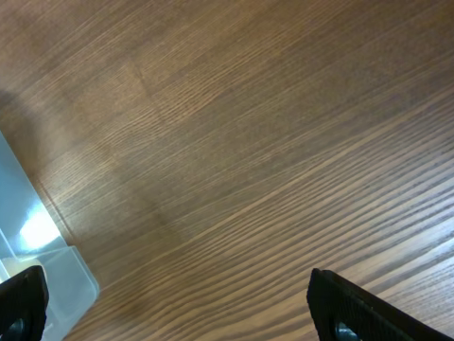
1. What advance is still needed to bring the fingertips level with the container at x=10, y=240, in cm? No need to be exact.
Looks like 16 cm.
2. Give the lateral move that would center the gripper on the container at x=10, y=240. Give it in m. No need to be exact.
For the container at x=10, y=240: 0.17 m left.
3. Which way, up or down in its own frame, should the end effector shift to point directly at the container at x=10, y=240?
It's down.
